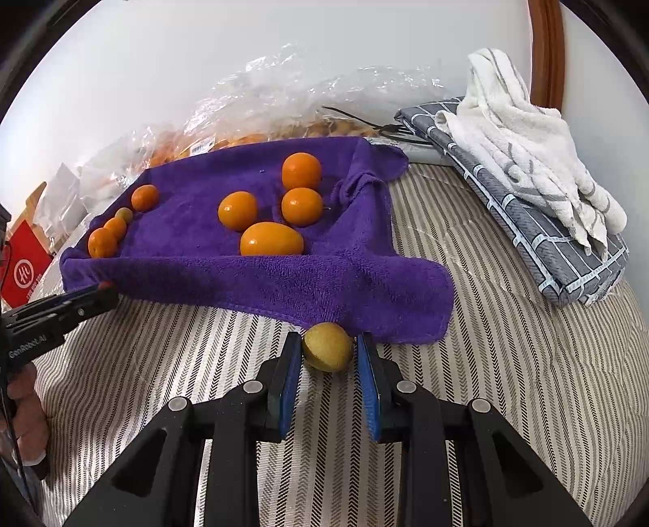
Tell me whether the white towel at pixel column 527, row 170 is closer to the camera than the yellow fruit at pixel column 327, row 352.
nope

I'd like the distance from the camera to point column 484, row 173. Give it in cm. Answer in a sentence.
The camera is 17.3 centimetres from point column 484, row 173.

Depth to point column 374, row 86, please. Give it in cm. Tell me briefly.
Roughly 25.5 centimetres from the viewpoint.

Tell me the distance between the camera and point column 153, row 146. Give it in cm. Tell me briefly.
Roughly 31.9 centimetres.

